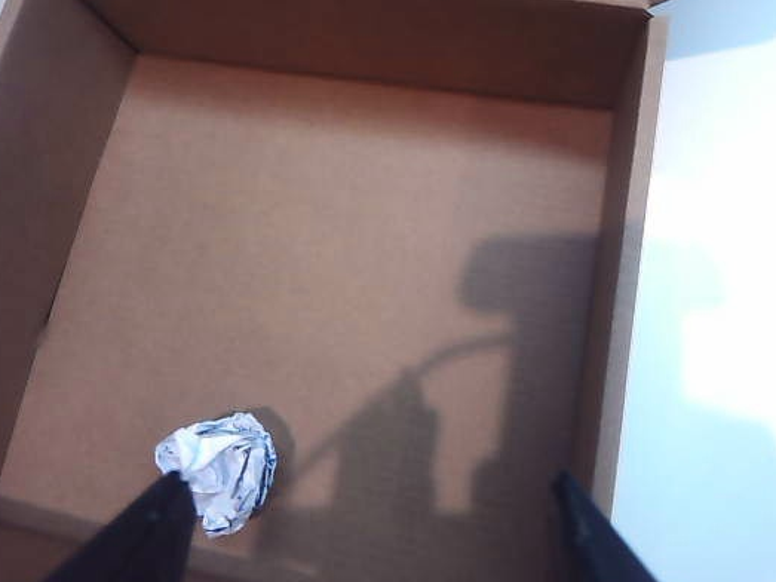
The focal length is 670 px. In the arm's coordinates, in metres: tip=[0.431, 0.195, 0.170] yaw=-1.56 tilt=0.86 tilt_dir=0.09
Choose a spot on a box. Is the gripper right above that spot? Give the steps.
Box: at (304, 144)
Going straight down, the gripper lands at: (447, 469)
Error right in the image ≈ -0.056 m
Error up in the image ≈ 0.115 m
Image right, in the arm's axes = (cos(yaw), sin(yaw)) = (cos(-1.56), sin(-1.56)) = (0.011, -1.000)
Image up, in the arm's axes = (-sin(yaw), cos(yaw)) = (1.000, 0.011)
Move = error right * image right + error up * image up = -0.056 * (0.011, -1.000) + 0.115 * (1.000, 0.011) = (0.114, 0.057) m
Goal = tip + move = (0.431, 0.195) + (0.114, 0.057) = (0.545, 0.252) m
Length of the move = sqrt(0.114^2 + 0.057^2) = 0.127 m
Lined up (within 0.02 m)? 0.127 >= 0.02, so no
